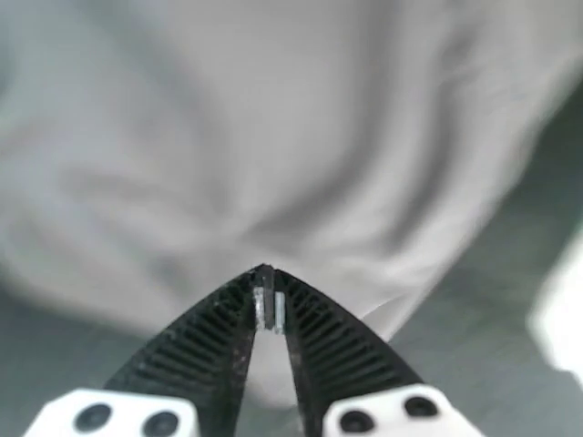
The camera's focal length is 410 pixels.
camera depth of the point at (x=217, y=391) (centimetres) = 8.3
viewer distance to the point at (x=479, y=340) (centimetres) = 16.7
distance from camera to the point at (x=17, y=273) (centimetres) = 16.1
the point at (x=449, y=206) depth (from camera) (centimetres) = 14.1
